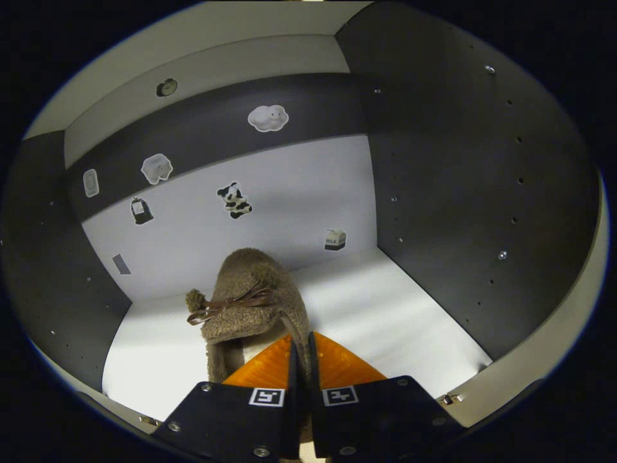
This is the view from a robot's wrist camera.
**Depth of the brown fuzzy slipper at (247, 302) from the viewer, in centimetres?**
Looks like 13.4 cm.

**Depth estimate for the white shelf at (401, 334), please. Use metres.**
Its depth is about 0.190 m.

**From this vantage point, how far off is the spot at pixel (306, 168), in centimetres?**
Roughly 28.0 cm from the viewpoint.

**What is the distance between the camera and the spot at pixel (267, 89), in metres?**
Maybe 0.213 m.

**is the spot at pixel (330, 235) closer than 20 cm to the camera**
No

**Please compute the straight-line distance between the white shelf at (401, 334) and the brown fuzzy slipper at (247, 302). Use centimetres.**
The distance is about 17.9 cm.

